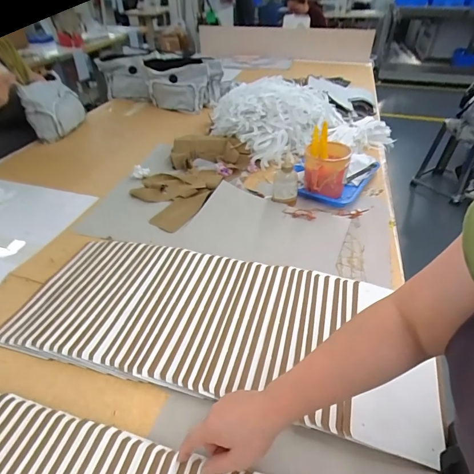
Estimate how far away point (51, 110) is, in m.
1.099
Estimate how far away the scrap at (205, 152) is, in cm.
104.0
